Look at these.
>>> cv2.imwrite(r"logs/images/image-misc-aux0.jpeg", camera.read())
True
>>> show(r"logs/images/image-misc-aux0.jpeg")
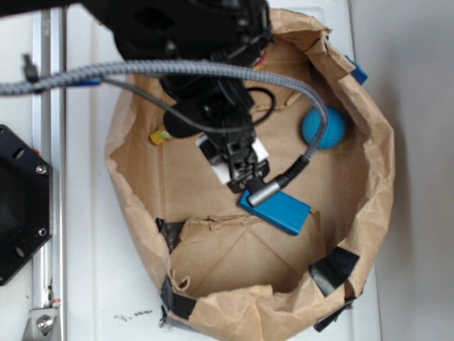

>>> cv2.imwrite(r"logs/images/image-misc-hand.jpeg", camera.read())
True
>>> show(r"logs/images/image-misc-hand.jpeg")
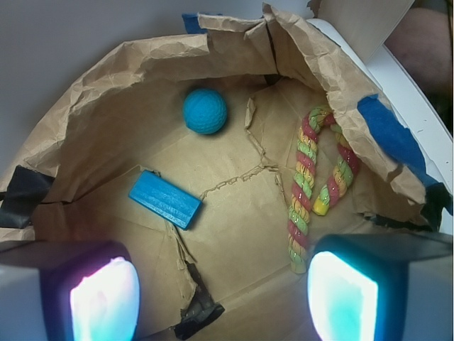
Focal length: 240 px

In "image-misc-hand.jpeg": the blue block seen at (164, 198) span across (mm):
30
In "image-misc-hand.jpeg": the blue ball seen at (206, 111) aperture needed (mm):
41
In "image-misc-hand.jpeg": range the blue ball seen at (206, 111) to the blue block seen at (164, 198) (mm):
85
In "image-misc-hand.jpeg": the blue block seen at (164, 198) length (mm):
63
